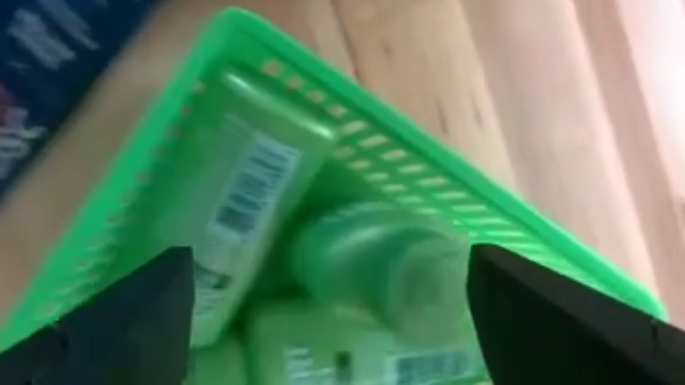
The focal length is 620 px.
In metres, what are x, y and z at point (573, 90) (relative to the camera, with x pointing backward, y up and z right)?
(-0.236, 0.039, 0.086)

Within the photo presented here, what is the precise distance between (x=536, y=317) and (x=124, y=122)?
0.151 metres

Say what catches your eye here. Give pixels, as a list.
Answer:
- green tray (462, 247)

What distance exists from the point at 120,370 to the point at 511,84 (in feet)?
0.634

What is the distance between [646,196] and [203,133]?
0.179m

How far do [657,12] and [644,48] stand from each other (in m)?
0.015

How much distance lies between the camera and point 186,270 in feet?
0.312

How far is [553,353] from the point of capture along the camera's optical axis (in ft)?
0.272

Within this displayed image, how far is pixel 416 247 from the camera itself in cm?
12.3

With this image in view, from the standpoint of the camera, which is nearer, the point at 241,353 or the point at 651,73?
the point at 241,353

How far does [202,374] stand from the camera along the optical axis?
0.592 feet

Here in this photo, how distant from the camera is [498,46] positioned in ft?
0.745

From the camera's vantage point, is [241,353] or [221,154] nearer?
[221,154]

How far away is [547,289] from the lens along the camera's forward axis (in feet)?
0.287

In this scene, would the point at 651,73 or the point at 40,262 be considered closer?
the point at 40,262

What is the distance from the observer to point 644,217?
248 millimetres

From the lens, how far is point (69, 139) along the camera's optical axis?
0.190m

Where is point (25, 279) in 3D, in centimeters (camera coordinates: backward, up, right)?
(-18.9, -2.8, -10.2)
